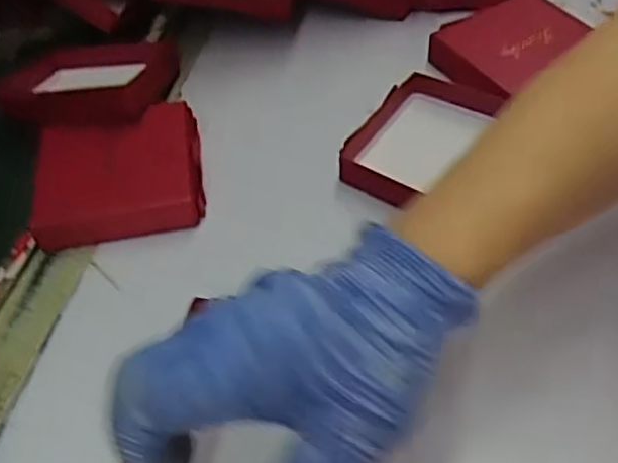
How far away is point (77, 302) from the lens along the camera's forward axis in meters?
0.38

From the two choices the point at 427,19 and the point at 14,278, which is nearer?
the point at 14,278

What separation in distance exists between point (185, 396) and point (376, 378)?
0.197 ft

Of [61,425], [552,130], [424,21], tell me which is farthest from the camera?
[424,21]

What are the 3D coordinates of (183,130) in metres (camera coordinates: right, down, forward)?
(-0.077, -0.061, 0.424)

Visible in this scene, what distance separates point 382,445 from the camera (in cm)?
21.7

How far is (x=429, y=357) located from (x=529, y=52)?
291 millimetres

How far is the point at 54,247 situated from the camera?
0.39 metres

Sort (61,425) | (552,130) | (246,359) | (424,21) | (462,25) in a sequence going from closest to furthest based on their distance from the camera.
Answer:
(246,359)
(552,130)
(61,425)
(462,25)
(424,21)

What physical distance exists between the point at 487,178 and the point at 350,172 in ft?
0.46

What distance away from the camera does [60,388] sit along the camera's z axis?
1.123ft

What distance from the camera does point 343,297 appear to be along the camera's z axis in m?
0.23

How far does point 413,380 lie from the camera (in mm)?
224

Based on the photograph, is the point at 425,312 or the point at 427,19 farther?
the point at 427,19

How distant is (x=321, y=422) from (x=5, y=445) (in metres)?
0.18

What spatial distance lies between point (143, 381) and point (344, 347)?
6.5 centimetres

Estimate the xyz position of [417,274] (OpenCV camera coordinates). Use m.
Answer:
(0.037, 0.015, 0.235)

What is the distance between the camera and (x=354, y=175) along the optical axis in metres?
0.40

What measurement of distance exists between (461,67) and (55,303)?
290 millimetres

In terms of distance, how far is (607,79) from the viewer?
27.9cm

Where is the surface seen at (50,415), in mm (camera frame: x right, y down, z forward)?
(-124, 88, 332)

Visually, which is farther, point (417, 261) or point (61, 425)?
point (61, 425)

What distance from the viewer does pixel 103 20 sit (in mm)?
487
